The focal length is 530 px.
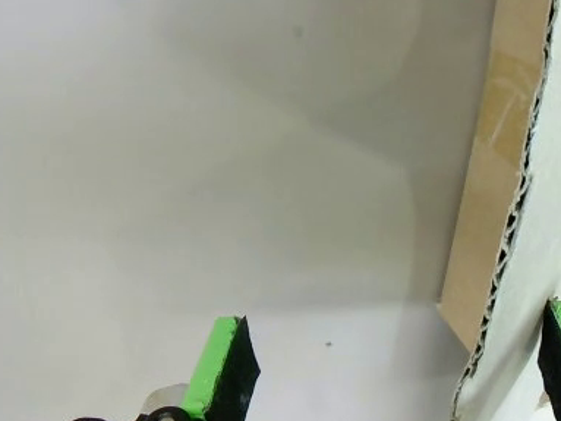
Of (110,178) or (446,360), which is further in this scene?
(446,360)

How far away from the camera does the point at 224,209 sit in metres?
0.264

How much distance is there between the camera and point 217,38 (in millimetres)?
228

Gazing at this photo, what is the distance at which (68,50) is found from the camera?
0.720ft

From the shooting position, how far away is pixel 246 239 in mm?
273

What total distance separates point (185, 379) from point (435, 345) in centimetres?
15.9

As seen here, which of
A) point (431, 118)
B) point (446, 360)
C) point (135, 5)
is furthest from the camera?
point (446, 360)

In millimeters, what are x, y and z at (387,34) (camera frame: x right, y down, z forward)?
(50, -83, 239)

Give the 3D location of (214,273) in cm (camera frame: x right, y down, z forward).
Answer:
(-3.5, 3.3, 27.8)

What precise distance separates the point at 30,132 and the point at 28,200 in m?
0.034

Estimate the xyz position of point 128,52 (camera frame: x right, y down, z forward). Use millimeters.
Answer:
(-69, -69, 224)

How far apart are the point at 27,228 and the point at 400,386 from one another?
0.250 m

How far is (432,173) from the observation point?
0.274 m

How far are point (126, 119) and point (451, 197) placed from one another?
17.5 centimetres

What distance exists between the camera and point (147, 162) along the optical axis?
0.247 metres

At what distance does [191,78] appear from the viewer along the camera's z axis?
0.234 metres

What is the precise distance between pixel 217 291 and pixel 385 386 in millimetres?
137

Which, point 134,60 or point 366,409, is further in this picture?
point 366,409

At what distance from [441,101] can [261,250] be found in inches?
4.72

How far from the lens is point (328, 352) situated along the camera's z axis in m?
0.315

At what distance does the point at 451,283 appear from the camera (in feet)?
0.971

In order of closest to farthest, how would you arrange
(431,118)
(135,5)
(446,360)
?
(135,5)
(431,118)
(446,360)

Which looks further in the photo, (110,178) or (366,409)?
(366,409)
